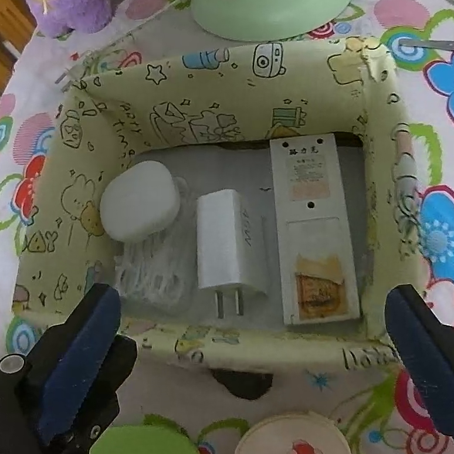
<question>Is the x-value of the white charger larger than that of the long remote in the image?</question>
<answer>no</answer>
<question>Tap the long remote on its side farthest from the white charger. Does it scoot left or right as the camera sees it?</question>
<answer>left</answer>
